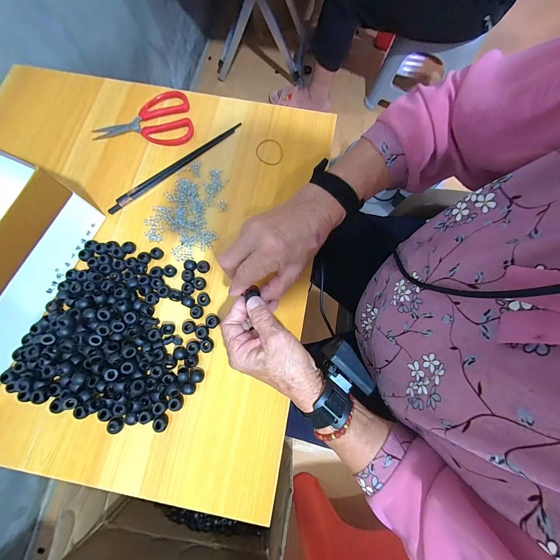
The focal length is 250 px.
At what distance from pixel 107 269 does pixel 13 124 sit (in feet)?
1.112

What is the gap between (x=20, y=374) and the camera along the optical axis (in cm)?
31.0

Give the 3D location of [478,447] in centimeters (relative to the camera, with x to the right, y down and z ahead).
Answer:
(14.6, 12.3, 18.2)

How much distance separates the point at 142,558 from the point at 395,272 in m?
0.755

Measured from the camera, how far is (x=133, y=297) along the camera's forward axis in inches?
13.35

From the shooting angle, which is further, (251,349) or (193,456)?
(193,456)

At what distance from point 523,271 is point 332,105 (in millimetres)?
1144

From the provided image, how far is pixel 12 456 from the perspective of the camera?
0.985ft

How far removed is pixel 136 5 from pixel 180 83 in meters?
0.286

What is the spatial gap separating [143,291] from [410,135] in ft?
1.236

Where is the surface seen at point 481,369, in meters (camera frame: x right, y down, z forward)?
(0.160, 0.071, 0.196)

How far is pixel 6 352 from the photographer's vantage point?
1.018 ft

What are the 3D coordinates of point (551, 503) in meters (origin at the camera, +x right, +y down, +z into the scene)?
(0.170, 0.140, 0.154)

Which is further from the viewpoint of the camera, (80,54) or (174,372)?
(80,54)

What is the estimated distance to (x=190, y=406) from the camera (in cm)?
31.1

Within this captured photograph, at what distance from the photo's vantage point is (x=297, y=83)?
3.673ft

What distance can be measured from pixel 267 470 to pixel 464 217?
363mm

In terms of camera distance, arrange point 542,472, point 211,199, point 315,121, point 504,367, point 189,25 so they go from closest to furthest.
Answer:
point 542,472, point 504,367, point 211,199, point 315,121, point 189,25

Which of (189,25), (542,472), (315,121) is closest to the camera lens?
(542,472)

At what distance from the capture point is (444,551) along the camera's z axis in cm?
20.9

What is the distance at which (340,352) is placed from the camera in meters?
0.281

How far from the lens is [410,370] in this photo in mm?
275

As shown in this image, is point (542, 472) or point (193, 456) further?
point (193, 456)
